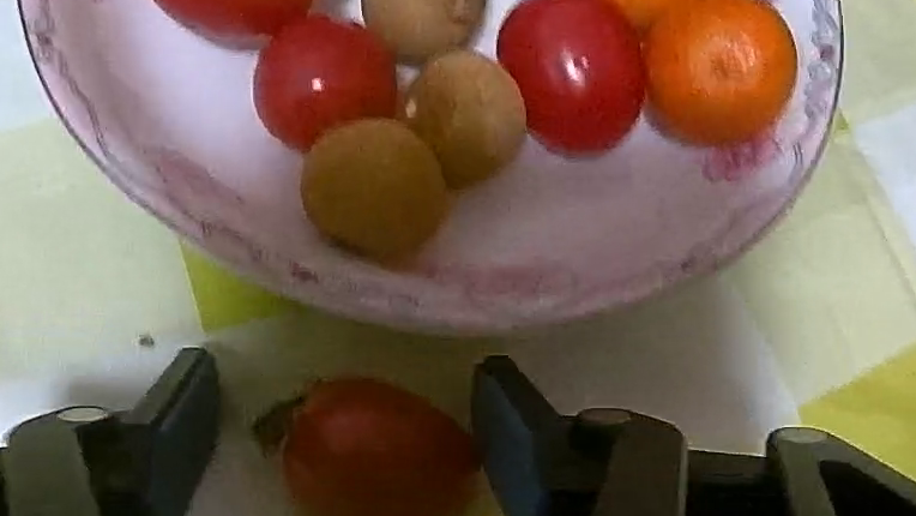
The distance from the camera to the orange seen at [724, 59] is 163 millimeters.
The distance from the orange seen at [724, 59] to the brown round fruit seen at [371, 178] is 73 millimeters.
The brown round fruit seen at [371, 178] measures 26 millimeters across.
